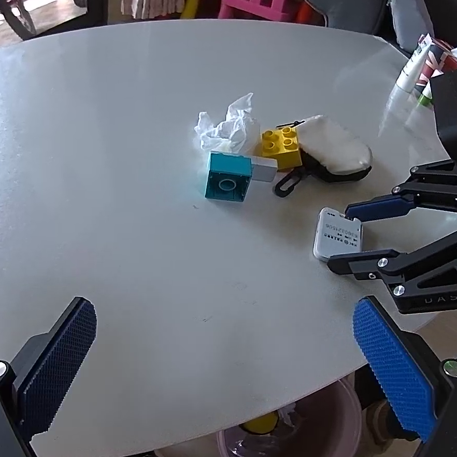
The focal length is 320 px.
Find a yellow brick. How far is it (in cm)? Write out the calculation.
Position in the image: (280, 144)
Edges: (259, 153), (298, 145)
Size in the image = sqrt((298 - 259)**2 + (153 - 145)**2) = 40 px
Actual size ~ 3.3 cm
Depth = focal length * actual size / size in the image = 320 * 3.3 / 40 = 26.4 cm
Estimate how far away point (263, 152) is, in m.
0.266
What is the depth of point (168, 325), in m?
0.189
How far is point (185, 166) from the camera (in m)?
0.267
